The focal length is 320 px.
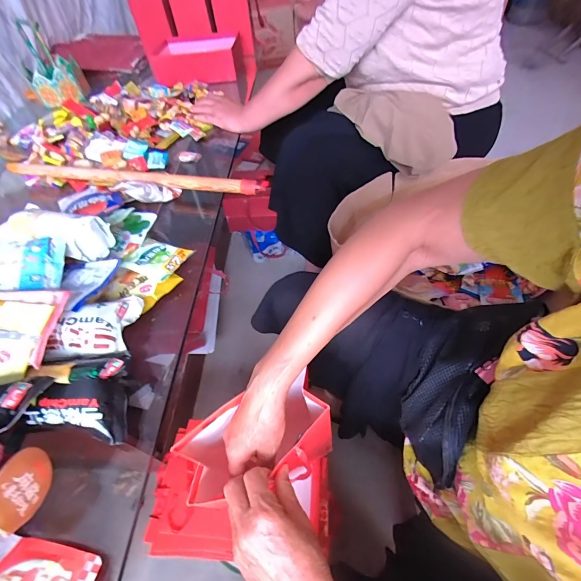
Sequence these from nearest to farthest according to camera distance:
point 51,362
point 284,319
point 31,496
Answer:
point 31,496 < point 51,362 < point 284,319

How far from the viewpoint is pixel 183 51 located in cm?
116.1

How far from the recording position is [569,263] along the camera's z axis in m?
0.233

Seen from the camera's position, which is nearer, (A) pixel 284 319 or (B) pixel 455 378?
(B) pixel 455 378

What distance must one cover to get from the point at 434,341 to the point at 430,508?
0.206 meters

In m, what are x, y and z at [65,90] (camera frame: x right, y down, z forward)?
(-0.721, -0.634, 1.069)

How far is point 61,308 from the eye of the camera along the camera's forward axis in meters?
0.412

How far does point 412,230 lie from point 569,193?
0.381ft

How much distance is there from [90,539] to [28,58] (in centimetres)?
149.2

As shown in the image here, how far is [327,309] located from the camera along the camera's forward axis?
1.099ft

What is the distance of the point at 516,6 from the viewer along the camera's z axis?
204.0 centimetres

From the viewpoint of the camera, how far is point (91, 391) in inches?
14.15

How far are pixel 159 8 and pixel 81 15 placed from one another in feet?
1.893

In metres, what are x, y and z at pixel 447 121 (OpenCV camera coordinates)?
(0.356, -0.378, 0.760)

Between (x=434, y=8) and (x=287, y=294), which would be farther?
(x=434, y=8)

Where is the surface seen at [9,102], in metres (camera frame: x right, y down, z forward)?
(-0.911, -0.602, 1.077)

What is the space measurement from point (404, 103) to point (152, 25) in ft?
3.204

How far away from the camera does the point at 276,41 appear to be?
2267 millimetres

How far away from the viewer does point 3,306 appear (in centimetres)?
39.9

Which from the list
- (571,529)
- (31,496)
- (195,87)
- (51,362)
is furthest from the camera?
(195,87)

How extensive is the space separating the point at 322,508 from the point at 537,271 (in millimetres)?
504

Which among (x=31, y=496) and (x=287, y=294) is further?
(x=287, y=294)

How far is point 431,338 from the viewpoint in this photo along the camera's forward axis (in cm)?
44.0
